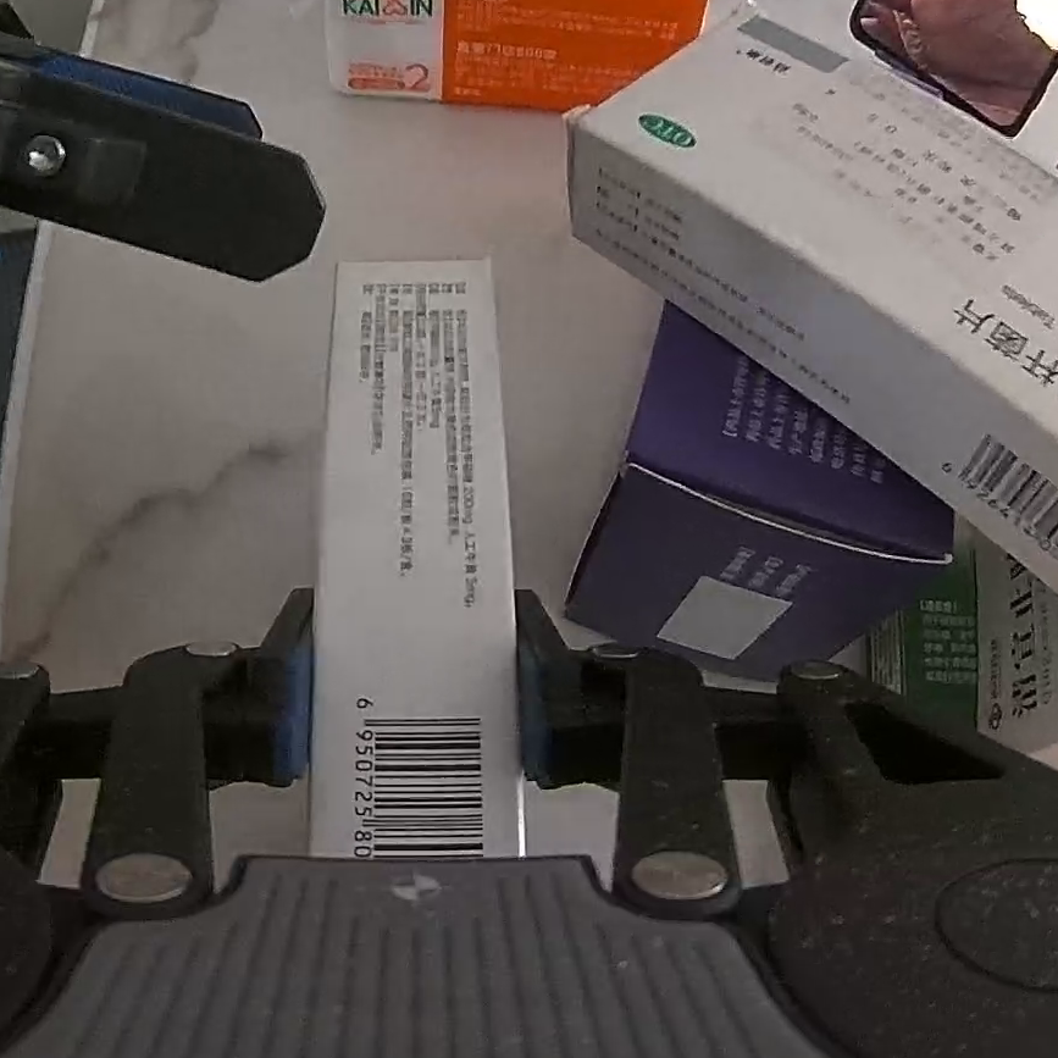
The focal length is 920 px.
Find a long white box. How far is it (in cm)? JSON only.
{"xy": [411, 478], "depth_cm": 13.2}
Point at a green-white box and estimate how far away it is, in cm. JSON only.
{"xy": [1052, 651], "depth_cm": 16.0}
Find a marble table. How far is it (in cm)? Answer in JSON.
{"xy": [173, 406], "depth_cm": 25.6}
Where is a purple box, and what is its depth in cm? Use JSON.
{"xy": [748, 515], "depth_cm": 15.1}
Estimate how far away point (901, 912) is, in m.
0.049
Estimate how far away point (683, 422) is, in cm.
15.8
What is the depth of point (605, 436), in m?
0.253
